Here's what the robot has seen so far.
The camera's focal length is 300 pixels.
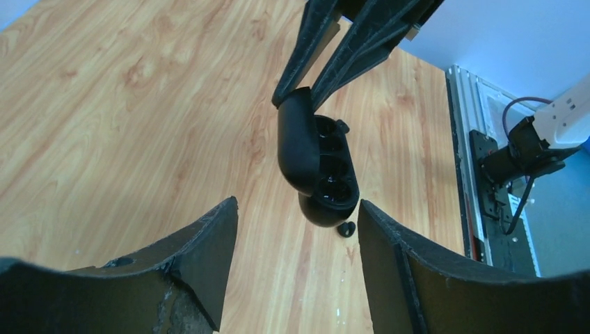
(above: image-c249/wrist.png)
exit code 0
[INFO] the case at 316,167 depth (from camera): 11.8 cm
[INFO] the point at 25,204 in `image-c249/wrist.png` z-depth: 29.4 cm
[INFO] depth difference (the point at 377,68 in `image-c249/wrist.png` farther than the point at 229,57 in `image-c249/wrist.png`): 13.9 cm
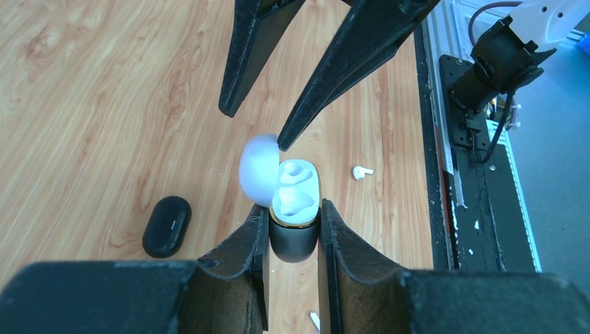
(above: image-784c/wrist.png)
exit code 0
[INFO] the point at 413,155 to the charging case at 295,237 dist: 37.5 cm
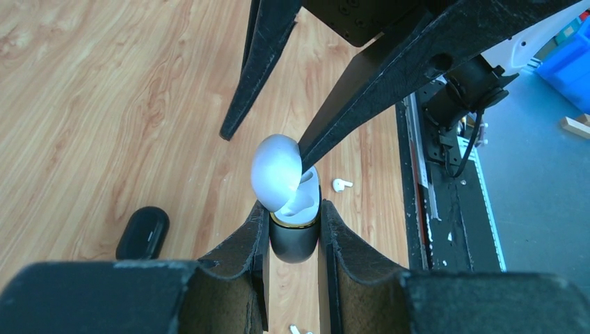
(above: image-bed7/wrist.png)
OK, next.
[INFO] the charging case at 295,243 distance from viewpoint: 12.3 cm
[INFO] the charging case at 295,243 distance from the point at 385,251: 30.8 cm
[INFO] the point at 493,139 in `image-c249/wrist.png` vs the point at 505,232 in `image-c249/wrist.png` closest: the point at 505,232 in `image-c249/wrist.png`
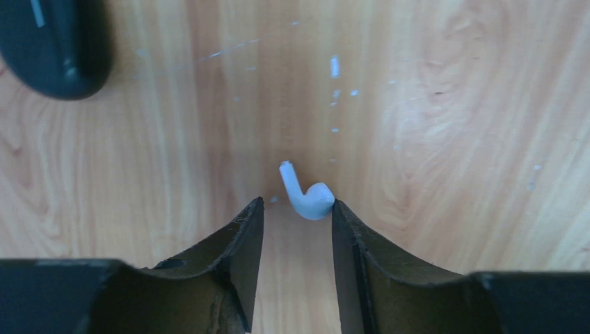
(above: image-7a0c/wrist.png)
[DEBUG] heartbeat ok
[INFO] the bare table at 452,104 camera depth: 12.4 cm
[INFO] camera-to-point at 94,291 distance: 3.2 cm
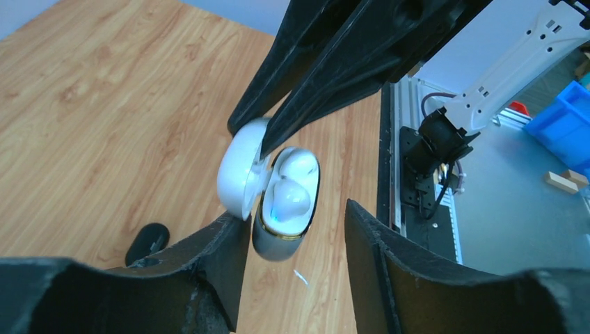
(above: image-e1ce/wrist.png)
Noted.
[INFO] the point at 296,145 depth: 56.6 cm
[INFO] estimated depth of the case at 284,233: 11.2 cm
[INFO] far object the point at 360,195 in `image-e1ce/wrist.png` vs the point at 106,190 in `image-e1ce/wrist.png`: the point at 360,195 in `image-e1ce/wrist.png`
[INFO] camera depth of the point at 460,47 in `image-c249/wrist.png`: 71.5 cm
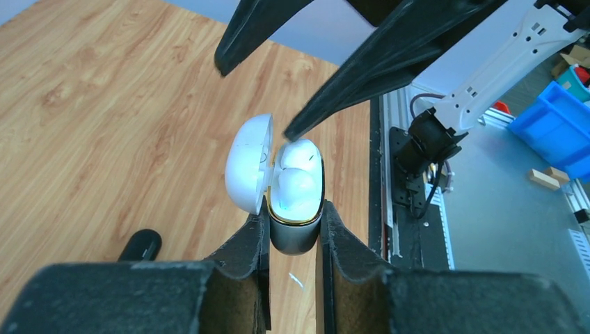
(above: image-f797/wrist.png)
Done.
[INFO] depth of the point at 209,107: 55.7 cm
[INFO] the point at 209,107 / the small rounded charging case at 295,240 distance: 49.4 cm
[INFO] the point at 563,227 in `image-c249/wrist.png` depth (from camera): 60.8 cm
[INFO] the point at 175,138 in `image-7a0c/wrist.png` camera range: 14.4 cm
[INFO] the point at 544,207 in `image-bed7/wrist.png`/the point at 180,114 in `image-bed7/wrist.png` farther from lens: the point at 544,207 in `image-bed7/wrist.png`
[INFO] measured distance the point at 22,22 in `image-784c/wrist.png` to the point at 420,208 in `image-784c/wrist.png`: 59.1 cm
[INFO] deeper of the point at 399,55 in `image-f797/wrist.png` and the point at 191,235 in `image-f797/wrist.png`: the point at 191,235 in `image-f797/wrist.png`
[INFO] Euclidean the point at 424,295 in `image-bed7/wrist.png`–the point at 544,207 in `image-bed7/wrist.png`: 65.3 cm
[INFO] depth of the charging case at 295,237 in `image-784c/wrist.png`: 12.0 cm
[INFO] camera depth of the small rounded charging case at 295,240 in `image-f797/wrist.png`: 11.5 cm
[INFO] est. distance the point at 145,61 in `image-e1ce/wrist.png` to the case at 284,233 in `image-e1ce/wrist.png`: 59.3 cm
